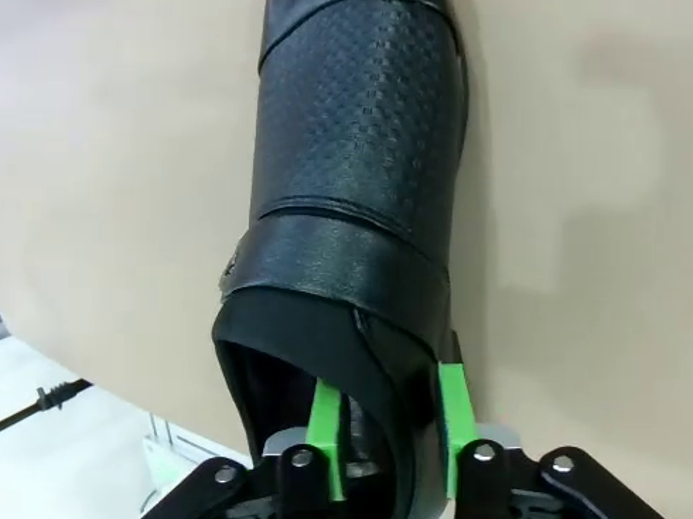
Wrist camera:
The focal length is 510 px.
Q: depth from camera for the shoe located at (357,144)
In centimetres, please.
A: 14.9 centimetres.
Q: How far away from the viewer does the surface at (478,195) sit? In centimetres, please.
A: 19.6 centimetres.
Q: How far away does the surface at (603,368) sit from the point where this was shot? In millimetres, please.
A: 188 millimetres.
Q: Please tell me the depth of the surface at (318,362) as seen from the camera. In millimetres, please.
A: 120 millimetres.
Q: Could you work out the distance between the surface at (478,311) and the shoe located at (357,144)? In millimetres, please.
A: 97 millimetres.
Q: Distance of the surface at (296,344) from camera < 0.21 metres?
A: Yes.
